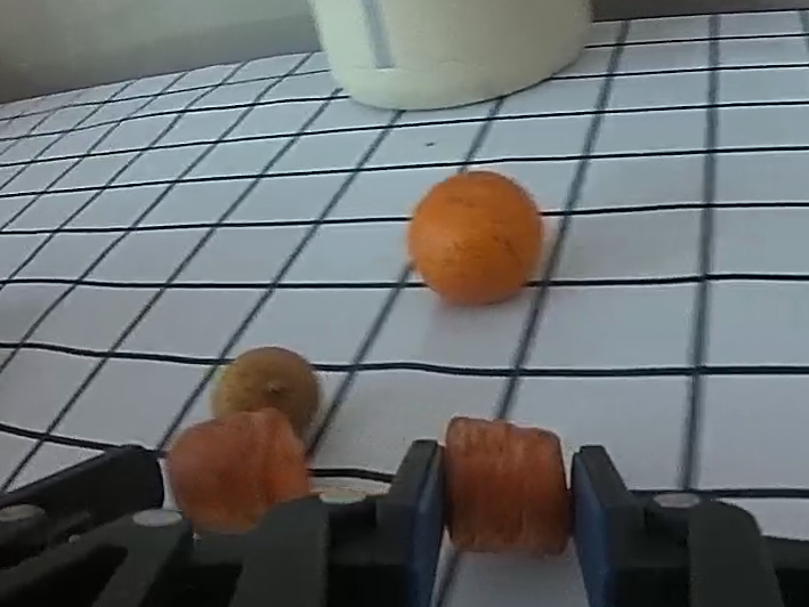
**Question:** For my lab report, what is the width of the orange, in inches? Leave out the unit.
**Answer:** 1.5

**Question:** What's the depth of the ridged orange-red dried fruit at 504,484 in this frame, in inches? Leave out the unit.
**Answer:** 5.2

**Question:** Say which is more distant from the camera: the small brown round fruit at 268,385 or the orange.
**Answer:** orange

